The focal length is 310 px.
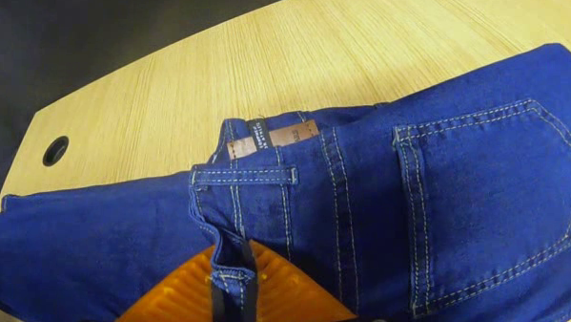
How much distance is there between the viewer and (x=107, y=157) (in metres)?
0.314

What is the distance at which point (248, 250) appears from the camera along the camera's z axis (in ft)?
0.491

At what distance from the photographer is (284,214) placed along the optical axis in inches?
6.79

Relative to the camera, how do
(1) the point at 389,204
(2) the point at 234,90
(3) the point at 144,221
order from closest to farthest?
(1) the point at 389,204, (3) the point at 144,221, (2) the point at 234,90

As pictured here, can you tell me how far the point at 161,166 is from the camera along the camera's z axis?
0.282 m

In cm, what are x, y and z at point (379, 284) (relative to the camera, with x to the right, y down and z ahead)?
(5.0, 7.2, 14.0)

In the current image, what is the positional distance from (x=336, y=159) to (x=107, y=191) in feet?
0.686

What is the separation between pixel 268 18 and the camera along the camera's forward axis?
34.6 cm

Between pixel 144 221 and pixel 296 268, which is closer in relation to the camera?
pixel 296 268

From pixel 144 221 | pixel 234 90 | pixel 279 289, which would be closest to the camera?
pixel 279 289

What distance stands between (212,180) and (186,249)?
0.190 feet

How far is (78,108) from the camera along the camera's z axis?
38.7 cm

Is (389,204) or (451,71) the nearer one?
(389,204)

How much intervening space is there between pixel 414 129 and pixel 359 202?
5.7 cm

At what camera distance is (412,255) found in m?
0.142

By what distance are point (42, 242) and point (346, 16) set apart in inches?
17.12

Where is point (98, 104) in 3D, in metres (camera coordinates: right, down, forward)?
(-0.268, -0.086, 0.374)

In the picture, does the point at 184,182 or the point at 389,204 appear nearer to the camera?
the point at 389,204

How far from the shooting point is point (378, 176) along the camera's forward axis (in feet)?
0.546

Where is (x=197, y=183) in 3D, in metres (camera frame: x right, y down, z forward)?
(-0.057, 0.018, 0.195)

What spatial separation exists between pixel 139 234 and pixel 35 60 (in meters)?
0.377

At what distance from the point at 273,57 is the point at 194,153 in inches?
5.60

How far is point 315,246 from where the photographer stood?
15.8 centimetres
